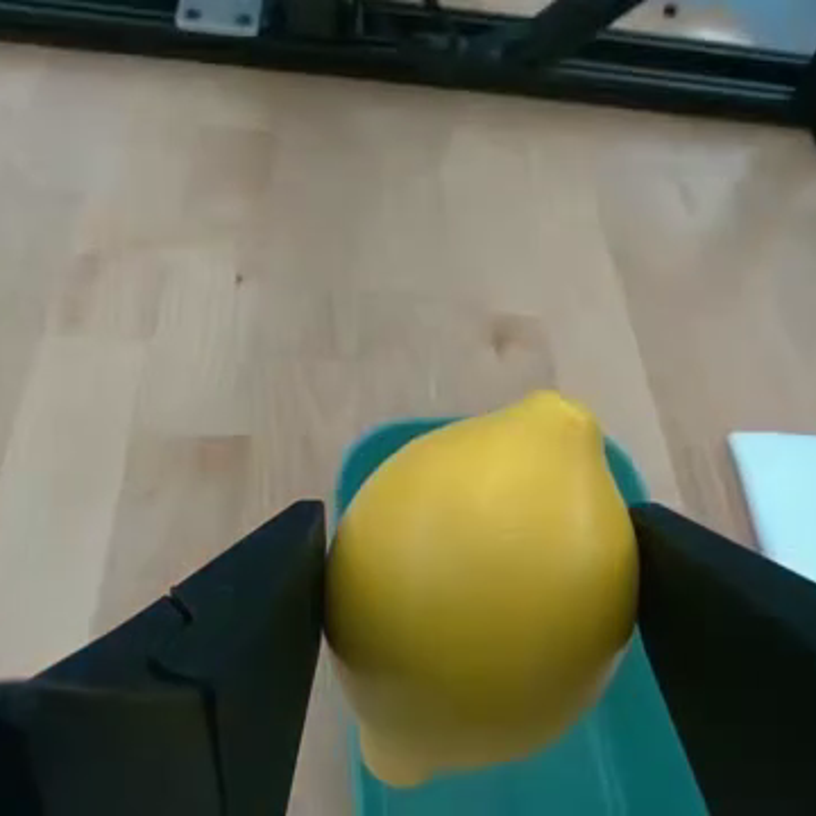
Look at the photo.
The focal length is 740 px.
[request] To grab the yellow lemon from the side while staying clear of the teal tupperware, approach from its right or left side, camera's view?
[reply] Left.
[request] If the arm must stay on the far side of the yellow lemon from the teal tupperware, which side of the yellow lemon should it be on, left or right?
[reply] Left.
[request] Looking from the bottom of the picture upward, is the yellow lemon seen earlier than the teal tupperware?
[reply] No.
